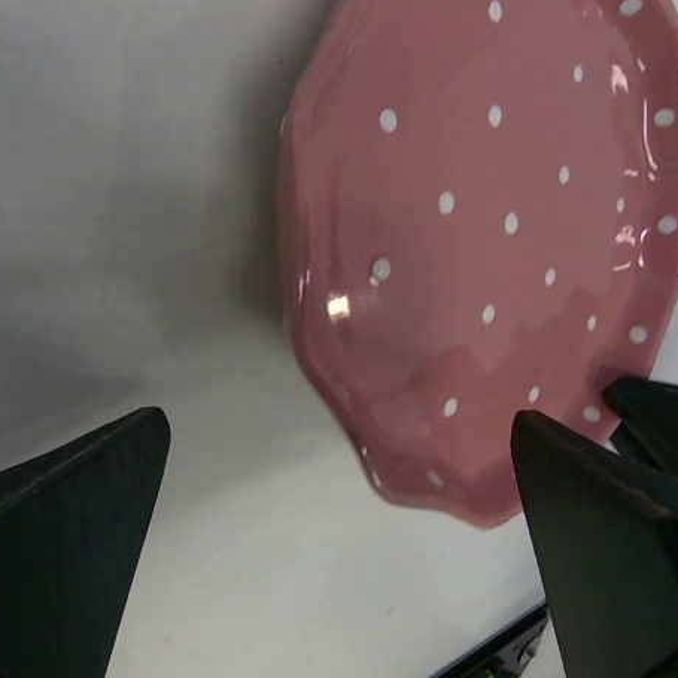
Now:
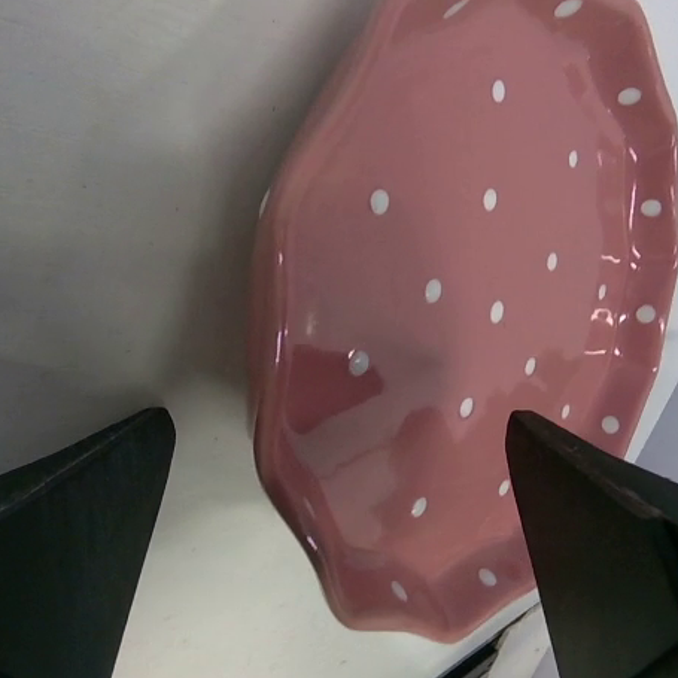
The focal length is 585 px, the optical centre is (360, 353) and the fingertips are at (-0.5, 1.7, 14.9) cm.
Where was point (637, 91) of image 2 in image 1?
[638, 0]
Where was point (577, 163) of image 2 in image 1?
[582, 77]
